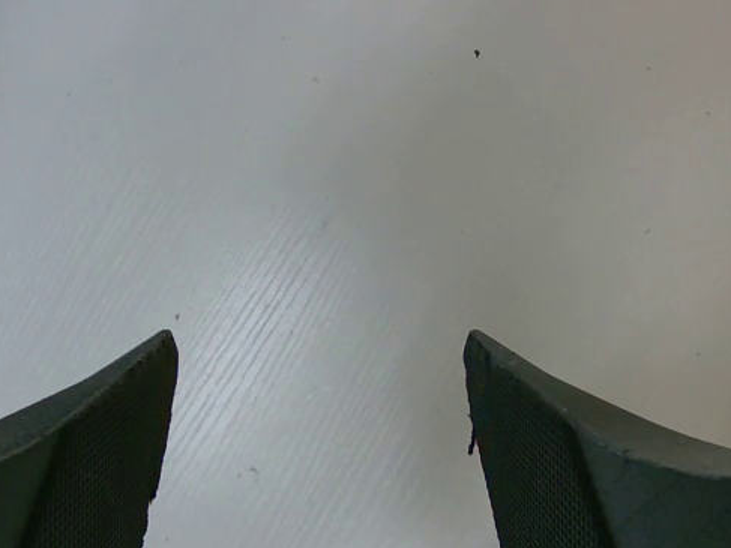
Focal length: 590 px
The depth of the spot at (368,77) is 28.6 cm.
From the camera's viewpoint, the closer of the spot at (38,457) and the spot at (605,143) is the spot at (38,457).
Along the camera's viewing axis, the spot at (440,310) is 27.0 cm out.
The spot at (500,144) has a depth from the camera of 27.4 cm.
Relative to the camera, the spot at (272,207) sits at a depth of 28.7 cm.
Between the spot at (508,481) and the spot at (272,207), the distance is 19.9 cm.
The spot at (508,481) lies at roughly 11.7 cm from the camera.
